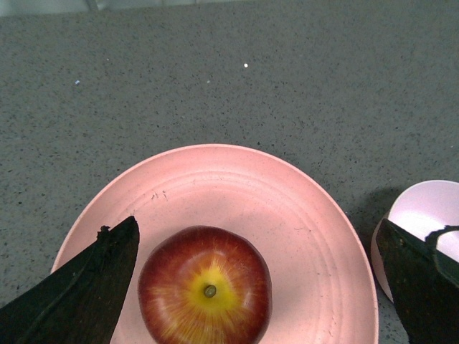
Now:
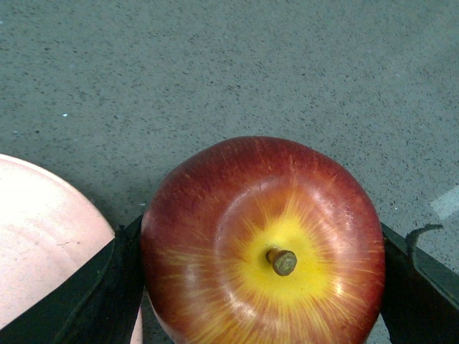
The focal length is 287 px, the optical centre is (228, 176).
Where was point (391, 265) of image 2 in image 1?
on the gripper
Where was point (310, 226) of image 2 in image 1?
moved
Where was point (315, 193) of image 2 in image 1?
moved
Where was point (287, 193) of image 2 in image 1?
moved
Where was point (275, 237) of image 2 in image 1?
moved
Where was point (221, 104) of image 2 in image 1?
[407, 146]
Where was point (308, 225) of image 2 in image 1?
moved
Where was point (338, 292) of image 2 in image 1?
moved
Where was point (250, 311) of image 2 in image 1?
moved
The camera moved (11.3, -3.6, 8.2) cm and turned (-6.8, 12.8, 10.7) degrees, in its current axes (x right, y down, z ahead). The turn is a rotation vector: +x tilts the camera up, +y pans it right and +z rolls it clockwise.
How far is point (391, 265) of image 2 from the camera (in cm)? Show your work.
Same point in image 1: it moves with the camera, so can't triangulate
Depth by eye ≈ 8.2 cm
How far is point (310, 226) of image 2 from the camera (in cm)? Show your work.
Same point in image 1: it moved, so can't triangulate
Depth by eye ≈ 7.4 cm
